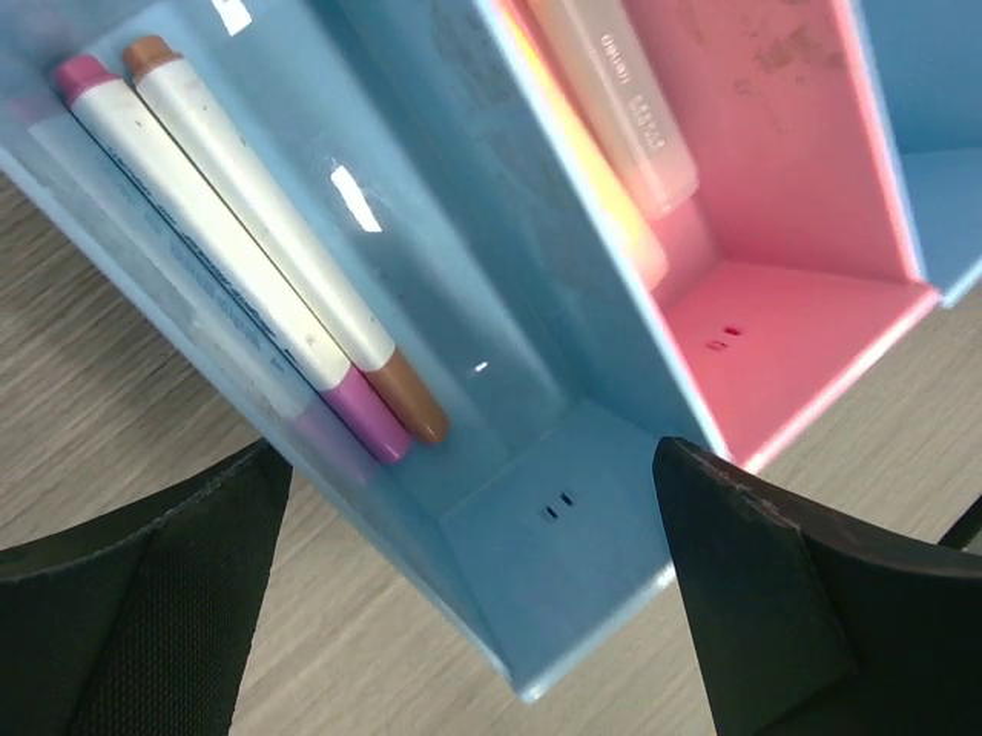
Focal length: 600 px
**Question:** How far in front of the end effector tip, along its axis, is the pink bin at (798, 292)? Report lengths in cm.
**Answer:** 5.3 centimetres

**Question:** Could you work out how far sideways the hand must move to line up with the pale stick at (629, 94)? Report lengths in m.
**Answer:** right by 0.044 metres

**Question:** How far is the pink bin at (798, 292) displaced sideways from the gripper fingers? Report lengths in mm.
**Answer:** right by 97 millimetres

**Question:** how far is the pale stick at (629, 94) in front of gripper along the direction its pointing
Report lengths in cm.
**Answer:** 9.0 centimetres

